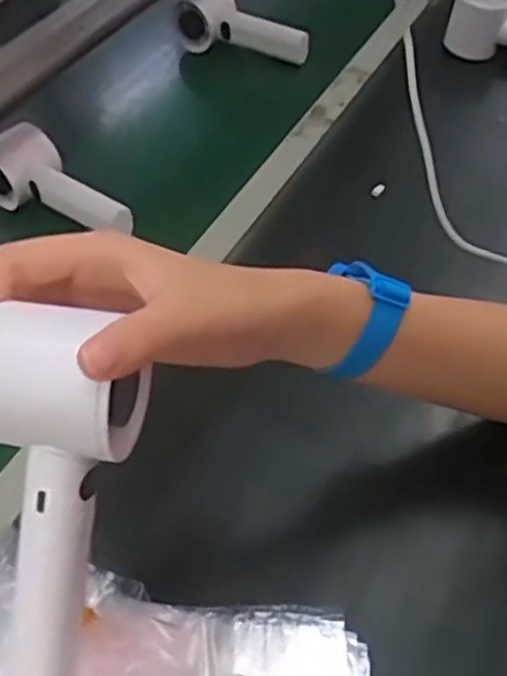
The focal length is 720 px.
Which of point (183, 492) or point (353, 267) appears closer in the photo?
point (353, 267)

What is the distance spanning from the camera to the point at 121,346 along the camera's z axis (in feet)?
0.84

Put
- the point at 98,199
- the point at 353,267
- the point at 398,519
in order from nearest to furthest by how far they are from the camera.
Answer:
the point at 353,267, the point at 398,519, the point at 98,199

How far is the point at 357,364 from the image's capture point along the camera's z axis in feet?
1.22

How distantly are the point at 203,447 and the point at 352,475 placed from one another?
102 mm

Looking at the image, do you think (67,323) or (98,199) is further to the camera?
(98,199)

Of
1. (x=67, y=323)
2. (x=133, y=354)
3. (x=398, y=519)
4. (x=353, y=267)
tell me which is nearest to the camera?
(x=133, y=354)

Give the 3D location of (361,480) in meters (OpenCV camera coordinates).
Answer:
(0.073, 0.097, 0.481)

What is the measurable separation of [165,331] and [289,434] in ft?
0.75

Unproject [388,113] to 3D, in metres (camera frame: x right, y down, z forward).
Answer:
(0.123, -0.203, 0.661)

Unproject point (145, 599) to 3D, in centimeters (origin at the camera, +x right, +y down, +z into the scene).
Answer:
(-6.2, 15.0, 40.7)

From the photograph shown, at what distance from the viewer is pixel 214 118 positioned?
879 millimetres

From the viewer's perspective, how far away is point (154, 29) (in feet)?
2.66

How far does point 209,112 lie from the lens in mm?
873

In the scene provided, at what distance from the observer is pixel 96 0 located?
2.979ft

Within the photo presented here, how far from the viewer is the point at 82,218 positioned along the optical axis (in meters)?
0.62

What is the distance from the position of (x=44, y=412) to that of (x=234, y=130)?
675 mm

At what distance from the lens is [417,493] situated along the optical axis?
1.557 feet

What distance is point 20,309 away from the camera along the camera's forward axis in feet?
0.92

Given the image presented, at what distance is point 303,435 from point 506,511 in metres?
0.14

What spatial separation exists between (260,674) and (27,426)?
206mm

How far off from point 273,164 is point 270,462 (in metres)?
0.33

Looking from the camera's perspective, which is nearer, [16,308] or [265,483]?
[16,308]
